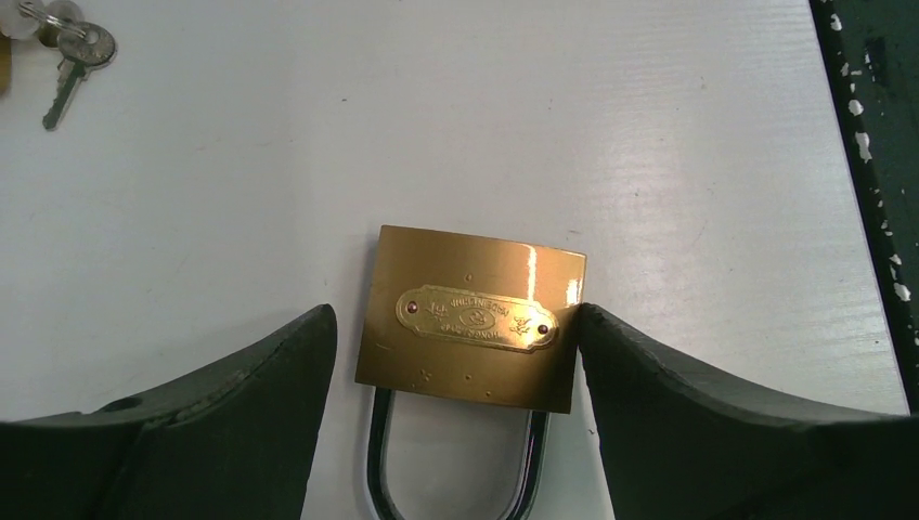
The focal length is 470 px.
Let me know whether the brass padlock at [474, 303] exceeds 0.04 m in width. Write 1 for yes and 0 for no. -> 1
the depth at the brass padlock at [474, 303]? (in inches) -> 5.6 in.
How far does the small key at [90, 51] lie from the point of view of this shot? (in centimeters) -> 17.4 cm.
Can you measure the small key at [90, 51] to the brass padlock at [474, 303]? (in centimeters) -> 17.4 cm.
